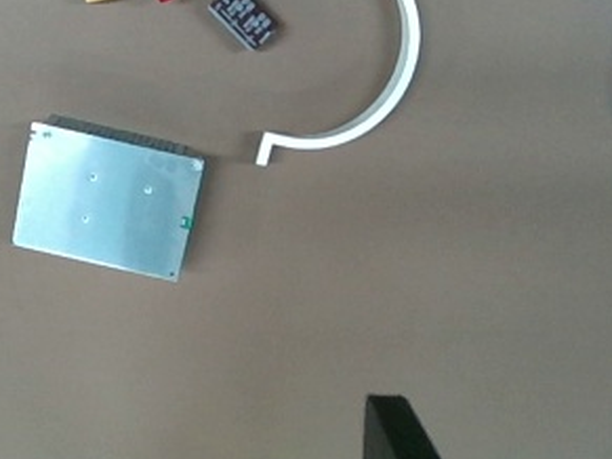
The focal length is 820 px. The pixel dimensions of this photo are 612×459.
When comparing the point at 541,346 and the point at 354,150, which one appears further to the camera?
the point at 541,346

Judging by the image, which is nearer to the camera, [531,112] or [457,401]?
[531,112]

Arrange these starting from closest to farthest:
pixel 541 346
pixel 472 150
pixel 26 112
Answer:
pixel 26 112 < pixel 472 150 < pixel 541 346

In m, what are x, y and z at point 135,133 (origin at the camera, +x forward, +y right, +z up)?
(0.618, -0.132, 0.074)

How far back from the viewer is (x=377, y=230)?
0.661 meters

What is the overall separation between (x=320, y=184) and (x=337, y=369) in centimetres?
15.9

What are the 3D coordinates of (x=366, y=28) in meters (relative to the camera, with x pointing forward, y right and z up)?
(0.608, 0.045, 0.149)

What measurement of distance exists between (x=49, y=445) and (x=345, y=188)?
1.104 ft

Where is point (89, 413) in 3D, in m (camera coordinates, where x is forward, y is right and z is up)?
(0.693, -0.184, -0.156)

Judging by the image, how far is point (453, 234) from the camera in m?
0.668

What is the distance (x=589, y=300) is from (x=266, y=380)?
0.868 feet

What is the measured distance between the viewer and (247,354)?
0.687 meters

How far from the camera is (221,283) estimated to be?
26.17 inches

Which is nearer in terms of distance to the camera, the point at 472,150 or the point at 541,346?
the point at 472,150

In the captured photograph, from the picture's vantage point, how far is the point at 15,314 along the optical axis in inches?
25.95

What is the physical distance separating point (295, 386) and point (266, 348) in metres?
0.042

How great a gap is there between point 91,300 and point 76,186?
0.372 ft

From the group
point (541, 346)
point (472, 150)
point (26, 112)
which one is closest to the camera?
point (26, 112)

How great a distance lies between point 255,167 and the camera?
2.084 ft

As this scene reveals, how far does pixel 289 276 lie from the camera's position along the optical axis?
667mm

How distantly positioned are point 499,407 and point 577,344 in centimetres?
8.1

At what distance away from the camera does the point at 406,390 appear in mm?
709

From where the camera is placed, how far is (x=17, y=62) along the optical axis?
0.591 m
